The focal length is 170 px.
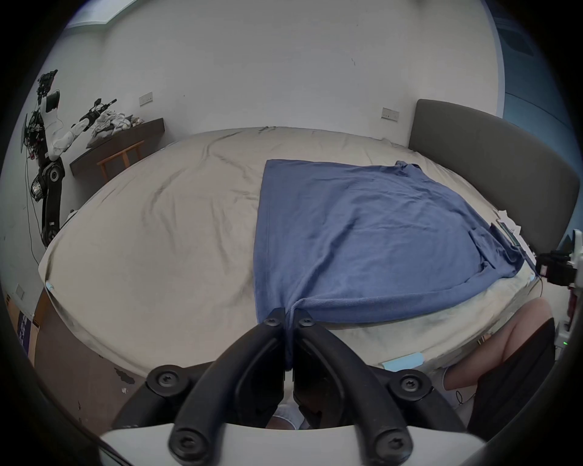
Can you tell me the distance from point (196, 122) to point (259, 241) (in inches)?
59.25

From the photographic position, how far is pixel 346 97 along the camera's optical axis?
41.23 inches

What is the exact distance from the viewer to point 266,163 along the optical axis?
0.502m

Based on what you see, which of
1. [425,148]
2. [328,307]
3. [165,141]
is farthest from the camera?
[165,141]

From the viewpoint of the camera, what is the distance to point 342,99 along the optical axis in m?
1.061

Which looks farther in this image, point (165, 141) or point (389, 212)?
point (165, 141)

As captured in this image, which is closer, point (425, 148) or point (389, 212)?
point (389, 212)

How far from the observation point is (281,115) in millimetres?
1157

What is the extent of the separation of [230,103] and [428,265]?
154.7 cm

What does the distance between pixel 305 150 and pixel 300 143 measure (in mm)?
126

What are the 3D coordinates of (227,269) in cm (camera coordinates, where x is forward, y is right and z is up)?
(21.5, -8.5, -4.8)

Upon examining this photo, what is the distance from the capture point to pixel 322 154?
0.614 m

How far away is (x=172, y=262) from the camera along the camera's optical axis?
0.216 metres

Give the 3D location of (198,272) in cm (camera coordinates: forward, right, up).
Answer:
(20.8, -12.7, -5.2)

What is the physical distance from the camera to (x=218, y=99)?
102.2cm

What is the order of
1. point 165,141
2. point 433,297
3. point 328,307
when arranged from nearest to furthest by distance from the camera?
1. point 328,307
2. point 433,297
3. point 165,141

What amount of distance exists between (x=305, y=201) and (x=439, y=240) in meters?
0.282

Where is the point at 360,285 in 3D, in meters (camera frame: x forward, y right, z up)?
(0.191, 0.083, -0.062)

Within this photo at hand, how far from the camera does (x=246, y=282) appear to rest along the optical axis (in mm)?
201

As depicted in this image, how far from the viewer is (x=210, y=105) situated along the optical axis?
1.045 meters

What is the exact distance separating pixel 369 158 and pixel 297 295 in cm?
69.1

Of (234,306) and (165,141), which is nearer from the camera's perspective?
(234,306)

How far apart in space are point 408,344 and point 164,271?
335 mm
